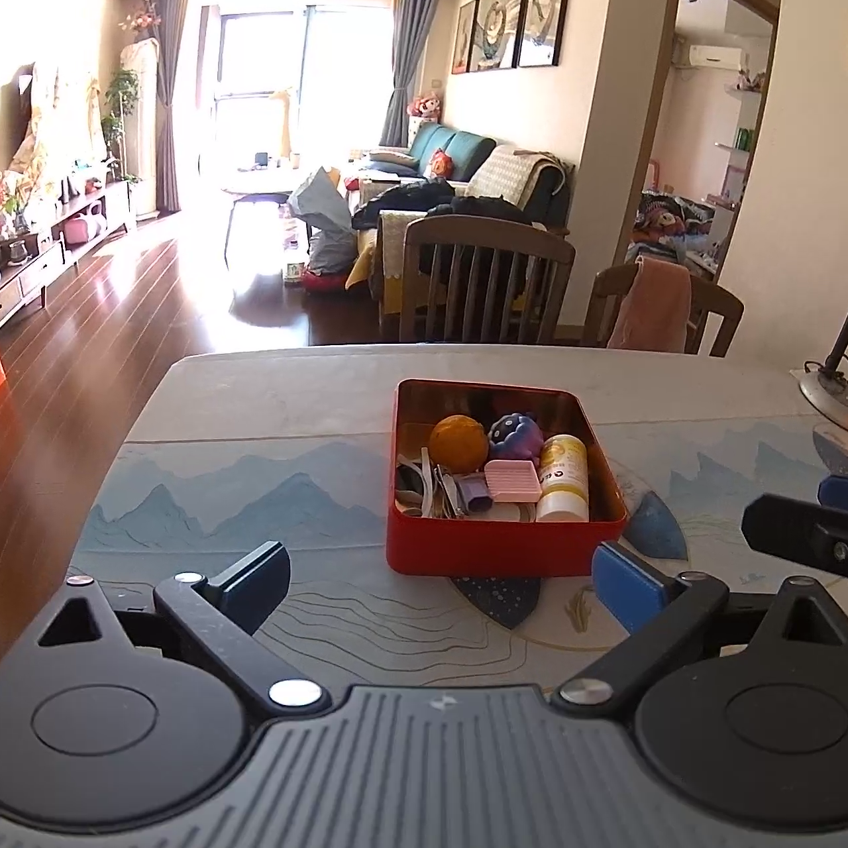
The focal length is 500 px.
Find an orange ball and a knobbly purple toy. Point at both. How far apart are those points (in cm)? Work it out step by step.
Orange ball: at (461, 446), depth ≈ 42.9 cm
Knobbly purple toy: at (515, 436), depth ≈ 44.1 cm
Gap across the image ≈ 5.0 cm
Depth gap = 44.1 - 42.9 = 1.2 cm
Total distance = sqrt(gap across the image^2 + depth gap^2) = sqrt(5.0^2 + 1.2^2) = 5.1 cm
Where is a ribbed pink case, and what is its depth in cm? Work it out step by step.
Location: (514, 481)
Opposite edges: (486, 481), (538, 481)
Size in the image = 538 - 486 = 52 px
True size ≈ 4.4 cm
Distance from the camera = focal length * true size / size in the image = 500 * 4.4 / 52 = 42.3 cm
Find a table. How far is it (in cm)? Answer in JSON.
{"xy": [236, 411], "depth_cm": 50.5}
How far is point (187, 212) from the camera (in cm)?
390.7
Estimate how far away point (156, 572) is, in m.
0.331
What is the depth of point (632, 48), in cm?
154.4
